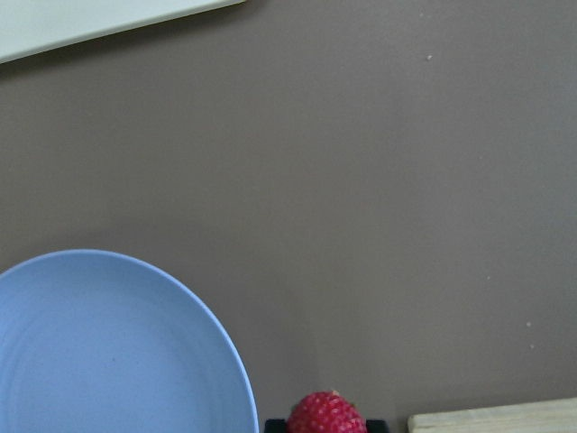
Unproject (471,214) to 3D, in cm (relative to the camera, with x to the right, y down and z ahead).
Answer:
(11.3, -0.1, 25.8)

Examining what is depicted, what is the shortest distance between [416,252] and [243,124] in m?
0.142

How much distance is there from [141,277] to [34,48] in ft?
0.628

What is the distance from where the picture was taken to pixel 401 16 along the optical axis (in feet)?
0.897

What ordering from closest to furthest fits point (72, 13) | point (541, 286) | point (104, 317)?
point (541, 286)
point (104, 317)
point (72, 13)

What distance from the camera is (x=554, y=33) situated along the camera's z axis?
259mm

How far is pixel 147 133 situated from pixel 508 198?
24.3 centimetres

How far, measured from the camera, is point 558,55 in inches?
10.14

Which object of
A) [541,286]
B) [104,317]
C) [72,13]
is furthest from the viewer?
[72,13]

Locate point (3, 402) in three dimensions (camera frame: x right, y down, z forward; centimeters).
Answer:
(-20.0, 13.1, 29.0)

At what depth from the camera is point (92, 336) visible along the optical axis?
0.937ft

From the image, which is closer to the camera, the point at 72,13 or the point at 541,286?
the point at 541,286

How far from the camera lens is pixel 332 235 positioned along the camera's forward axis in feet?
0.886

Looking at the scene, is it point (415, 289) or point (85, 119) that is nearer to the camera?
point (415, 289)

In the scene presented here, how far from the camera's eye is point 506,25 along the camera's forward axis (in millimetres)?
263

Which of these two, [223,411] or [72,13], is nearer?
[223,411]

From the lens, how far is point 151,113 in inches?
11.60

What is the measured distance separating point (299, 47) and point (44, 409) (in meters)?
0.305

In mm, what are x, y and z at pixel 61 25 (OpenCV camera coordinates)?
(-168, -140, 306)

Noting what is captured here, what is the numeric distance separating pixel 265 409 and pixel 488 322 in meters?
0.149

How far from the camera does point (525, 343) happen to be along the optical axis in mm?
249

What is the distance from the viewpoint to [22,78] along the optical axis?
12.27 inches

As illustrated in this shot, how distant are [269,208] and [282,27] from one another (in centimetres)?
12.5
